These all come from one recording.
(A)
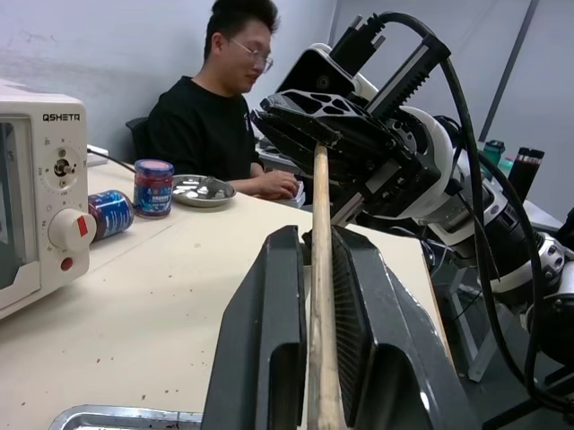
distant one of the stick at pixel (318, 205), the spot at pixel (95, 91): the spot at pixel (95, 91)
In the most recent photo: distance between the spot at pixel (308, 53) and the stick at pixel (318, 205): 146 mm
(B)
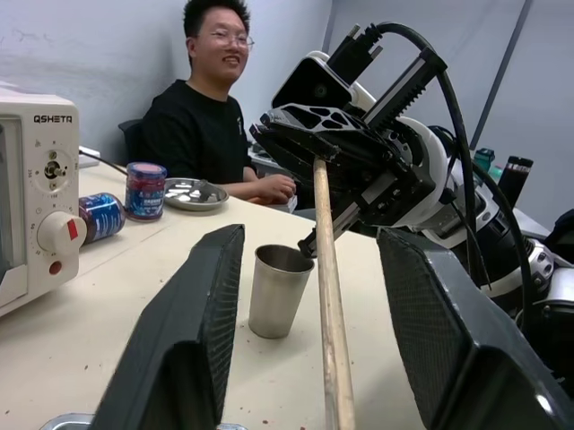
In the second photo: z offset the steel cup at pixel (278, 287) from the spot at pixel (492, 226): 72 mm
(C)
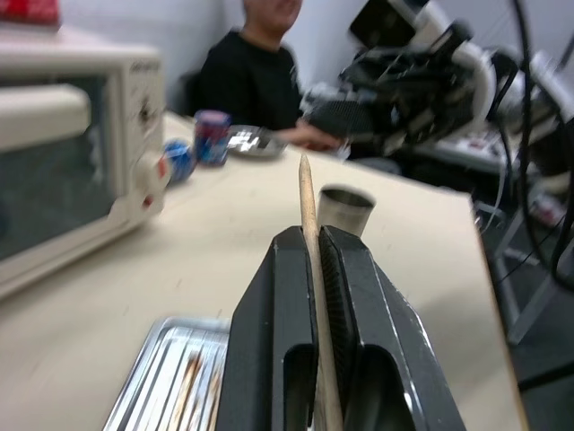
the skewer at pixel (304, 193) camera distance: 121 mm
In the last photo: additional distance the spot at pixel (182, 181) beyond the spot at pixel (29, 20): 223 mm
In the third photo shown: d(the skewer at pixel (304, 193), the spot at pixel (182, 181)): 443 mm
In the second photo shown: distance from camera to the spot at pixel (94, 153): 741 mm
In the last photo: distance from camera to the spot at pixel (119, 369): 244 mm
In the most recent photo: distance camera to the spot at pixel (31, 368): 235 mm
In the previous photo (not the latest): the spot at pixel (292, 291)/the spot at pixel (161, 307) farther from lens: the spot at pixel (292, 291)
